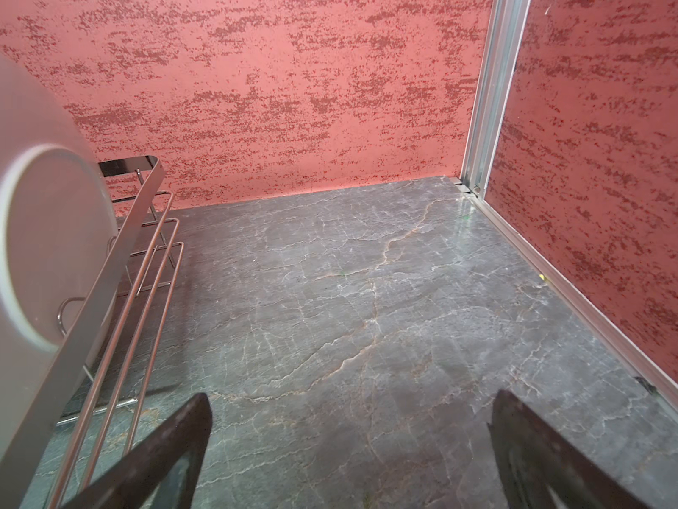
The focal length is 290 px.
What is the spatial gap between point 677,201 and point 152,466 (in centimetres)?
36.5

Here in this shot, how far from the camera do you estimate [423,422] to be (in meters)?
0.191

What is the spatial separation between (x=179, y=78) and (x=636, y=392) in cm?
53.4

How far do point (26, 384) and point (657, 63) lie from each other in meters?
0.468

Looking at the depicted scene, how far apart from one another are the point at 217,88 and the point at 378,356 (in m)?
0.371

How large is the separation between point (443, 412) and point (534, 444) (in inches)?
5.46

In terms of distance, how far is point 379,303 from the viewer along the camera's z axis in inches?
10.62

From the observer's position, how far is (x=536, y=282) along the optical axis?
0.273 meters

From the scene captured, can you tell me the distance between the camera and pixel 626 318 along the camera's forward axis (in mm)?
277

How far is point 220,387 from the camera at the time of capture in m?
0.221

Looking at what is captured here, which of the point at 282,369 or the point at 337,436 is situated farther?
the point at 282,369

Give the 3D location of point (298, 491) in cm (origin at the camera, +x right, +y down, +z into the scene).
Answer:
(-2.3, 12.8, 16.9)

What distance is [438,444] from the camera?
181mm

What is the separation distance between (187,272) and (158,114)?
216 millimetres

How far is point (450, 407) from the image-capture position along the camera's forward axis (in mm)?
196

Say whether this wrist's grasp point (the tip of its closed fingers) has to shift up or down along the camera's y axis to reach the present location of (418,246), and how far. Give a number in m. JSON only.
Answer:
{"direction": "up", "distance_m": 0.057}

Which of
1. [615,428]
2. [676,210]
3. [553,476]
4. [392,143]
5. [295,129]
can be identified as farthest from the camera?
[392,143]

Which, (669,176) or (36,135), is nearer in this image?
(36,135)

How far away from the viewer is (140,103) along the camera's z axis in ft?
1.234

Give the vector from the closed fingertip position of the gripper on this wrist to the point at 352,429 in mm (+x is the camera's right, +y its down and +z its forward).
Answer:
(8, 60, 96)

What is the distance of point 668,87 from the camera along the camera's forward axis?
0.218 m

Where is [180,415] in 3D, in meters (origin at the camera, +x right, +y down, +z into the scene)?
(-0.046, 0.043, 0.085)

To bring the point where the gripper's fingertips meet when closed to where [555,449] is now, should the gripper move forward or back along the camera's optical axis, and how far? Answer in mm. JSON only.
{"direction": "back", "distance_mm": 28}

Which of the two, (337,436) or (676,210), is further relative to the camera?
(676,210)

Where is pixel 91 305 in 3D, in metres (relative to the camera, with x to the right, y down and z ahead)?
(-0.133, 0.025, 0.158)

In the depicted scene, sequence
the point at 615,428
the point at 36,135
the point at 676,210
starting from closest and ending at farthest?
the point at 36,135, the point at 615,428, the point at 676,210

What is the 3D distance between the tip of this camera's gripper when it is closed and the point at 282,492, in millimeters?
115
